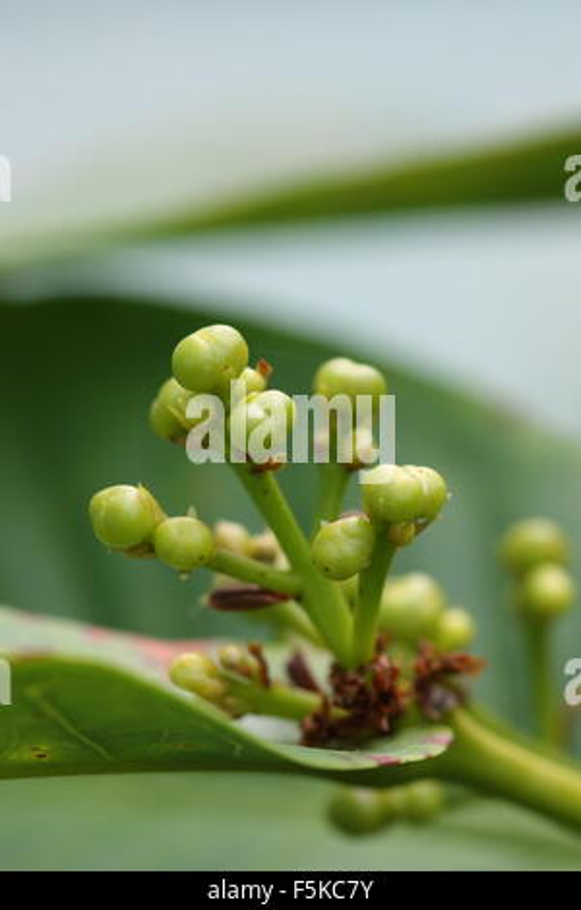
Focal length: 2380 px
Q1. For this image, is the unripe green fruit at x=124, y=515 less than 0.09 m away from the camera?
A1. no

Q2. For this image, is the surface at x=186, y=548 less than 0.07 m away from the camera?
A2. no

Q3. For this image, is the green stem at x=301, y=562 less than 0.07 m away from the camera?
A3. no

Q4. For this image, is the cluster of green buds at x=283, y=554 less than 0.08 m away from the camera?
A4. no

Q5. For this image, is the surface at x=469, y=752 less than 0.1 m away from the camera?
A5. no

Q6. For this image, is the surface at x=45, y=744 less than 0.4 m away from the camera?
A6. yes

